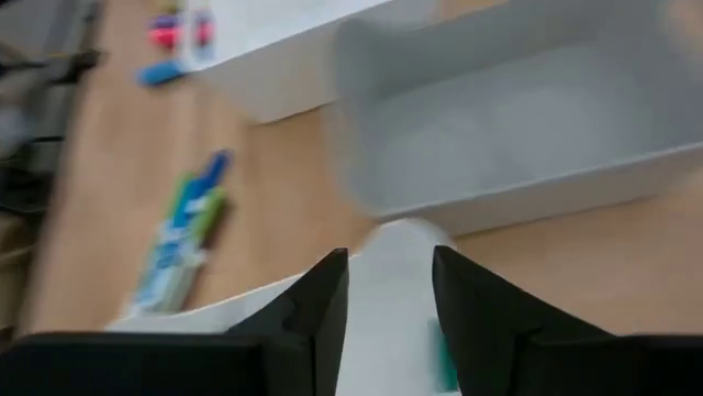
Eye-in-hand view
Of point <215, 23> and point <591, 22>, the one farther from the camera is point <215, 23>.
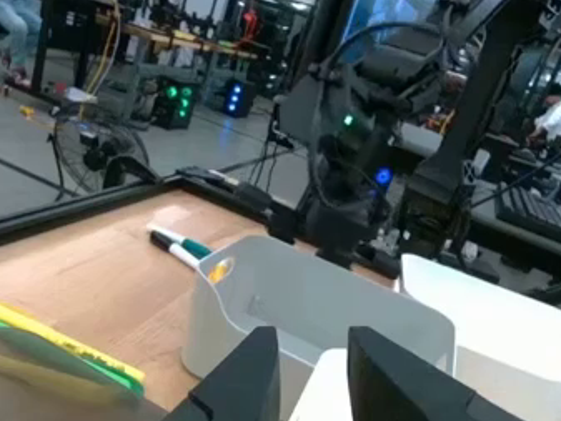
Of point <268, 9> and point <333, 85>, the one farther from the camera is point <268, 9>.
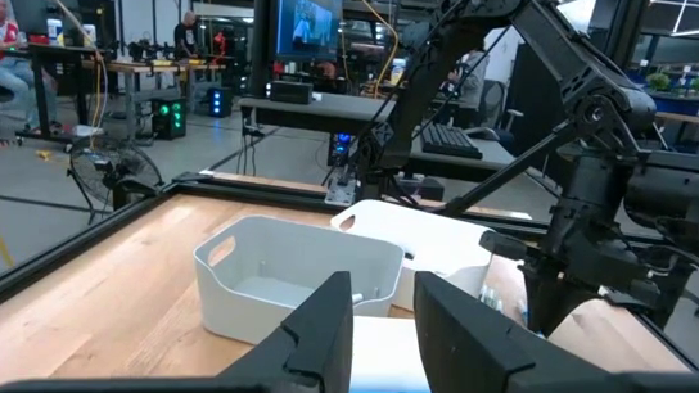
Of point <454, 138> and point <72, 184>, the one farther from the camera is point <72, 184>.
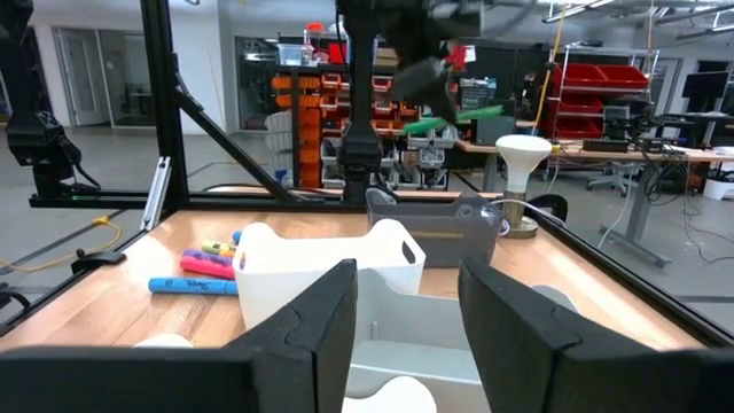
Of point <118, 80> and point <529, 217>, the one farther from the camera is point <118, 80>.
